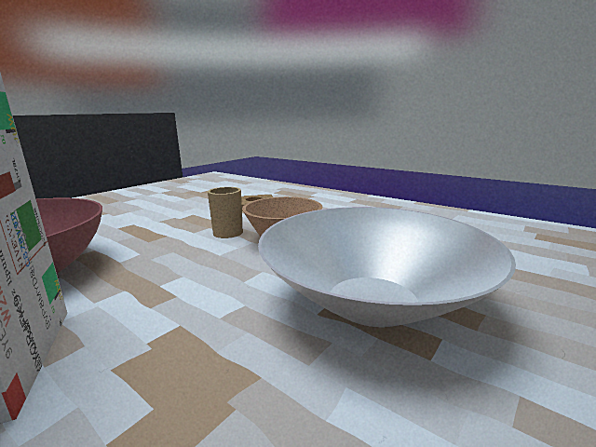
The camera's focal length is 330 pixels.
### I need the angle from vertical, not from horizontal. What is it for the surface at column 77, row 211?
25°

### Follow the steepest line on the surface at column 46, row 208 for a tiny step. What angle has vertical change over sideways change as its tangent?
69°

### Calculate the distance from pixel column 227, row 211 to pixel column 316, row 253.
15.5 cm

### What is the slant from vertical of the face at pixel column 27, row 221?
0°

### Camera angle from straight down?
71°

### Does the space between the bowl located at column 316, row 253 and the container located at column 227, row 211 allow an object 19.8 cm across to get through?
no

